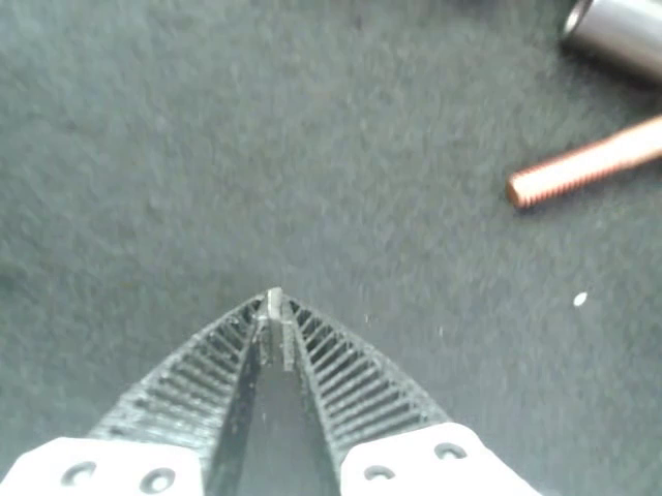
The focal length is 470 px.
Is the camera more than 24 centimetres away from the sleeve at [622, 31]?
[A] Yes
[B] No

[B] No

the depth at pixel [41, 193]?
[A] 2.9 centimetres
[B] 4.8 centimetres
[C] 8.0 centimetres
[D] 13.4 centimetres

[D] 13.4 centimetres

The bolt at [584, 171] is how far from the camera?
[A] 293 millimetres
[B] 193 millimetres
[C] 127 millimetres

[C] 127 millimetres

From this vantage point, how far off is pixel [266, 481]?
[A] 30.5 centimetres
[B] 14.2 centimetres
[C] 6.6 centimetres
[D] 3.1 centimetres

[B] 14.2 centimetres

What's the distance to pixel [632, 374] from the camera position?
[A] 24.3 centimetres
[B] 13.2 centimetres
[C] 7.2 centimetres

[B] 13.2 centimetres

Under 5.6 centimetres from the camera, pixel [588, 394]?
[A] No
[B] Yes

[A] No

